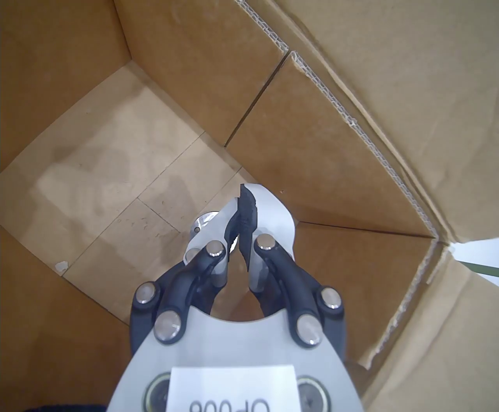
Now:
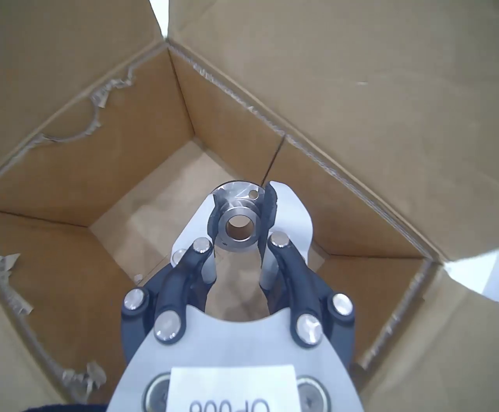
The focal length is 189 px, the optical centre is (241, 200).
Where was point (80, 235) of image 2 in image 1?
out of view
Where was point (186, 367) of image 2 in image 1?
on the gripper
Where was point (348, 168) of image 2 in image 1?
[378, 119]
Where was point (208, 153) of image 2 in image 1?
[152, 87]
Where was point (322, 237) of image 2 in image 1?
[299, 205]
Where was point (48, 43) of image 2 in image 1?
out of view
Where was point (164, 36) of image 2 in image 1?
out of view
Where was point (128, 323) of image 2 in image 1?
on the gripper
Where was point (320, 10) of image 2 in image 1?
out of view
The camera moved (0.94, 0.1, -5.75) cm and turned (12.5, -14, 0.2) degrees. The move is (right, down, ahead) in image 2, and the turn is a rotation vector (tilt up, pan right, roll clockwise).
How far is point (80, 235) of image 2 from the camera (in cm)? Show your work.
Same point in image 1: out of view, so can't triangulate
Estimated depth ≈ 24.9 cm
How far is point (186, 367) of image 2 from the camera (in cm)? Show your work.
Same point in image 1: it moves with the camera, so can't triangulate
Estimated depth ≈ 4.9 cm
